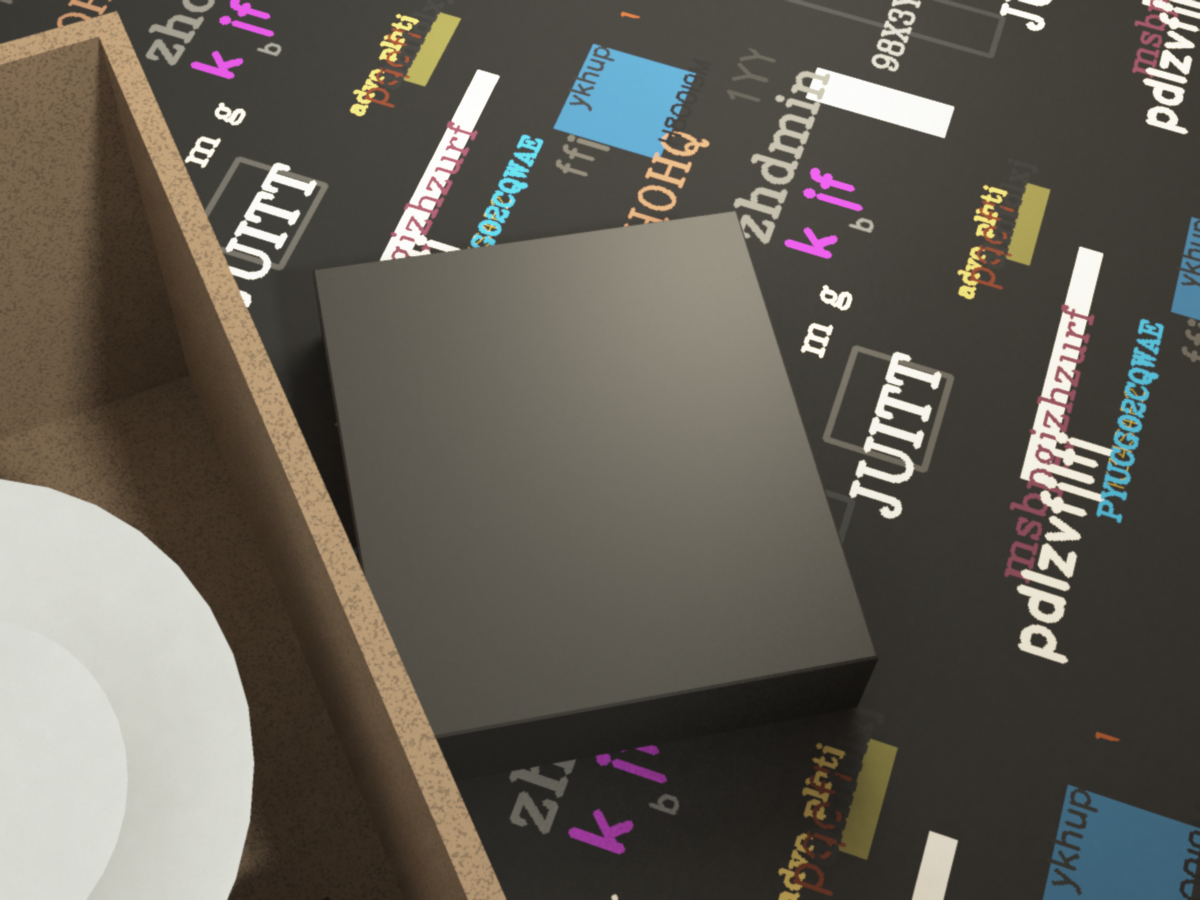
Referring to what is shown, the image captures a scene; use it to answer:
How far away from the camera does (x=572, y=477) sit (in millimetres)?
575

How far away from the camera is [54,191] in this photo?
528mm

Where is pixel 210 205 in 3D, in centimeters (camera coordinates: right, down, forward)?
(-14.5, -9.1, 67.3)

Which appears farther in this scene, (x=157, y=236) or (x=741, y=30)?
(x=741, y=30)

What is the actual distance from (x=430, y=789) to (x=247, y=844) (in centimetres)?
18.3

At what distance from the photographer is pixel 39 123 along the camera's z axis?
50.4 cm

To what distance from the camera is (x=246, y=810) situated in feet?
1.47

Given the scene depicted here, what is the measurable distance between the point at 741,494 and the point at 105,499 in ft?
0.70

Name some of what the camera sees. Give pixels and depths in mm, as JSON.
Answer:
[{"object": "box", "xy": [588, 494], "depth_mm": 572}]

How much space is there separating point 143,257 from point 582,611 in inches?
7.00

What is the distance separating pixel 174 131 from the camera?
27.19 inches

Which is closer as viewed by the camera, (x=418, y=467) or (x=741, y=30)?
(x=418, y=467)

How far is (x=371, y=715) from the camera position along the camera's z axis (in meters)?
0.43

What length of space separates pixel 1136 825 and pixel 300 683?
0.875 feet

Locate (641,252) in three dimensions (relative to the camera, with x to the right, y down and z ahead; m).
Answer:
(0.014, -0.068, 0.622)

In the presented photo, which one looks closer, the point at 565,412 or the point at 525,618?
the point at 525,618

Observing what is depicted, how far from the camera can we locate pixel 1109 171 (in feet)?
2.31

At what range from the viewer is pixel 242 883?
1.770 feet
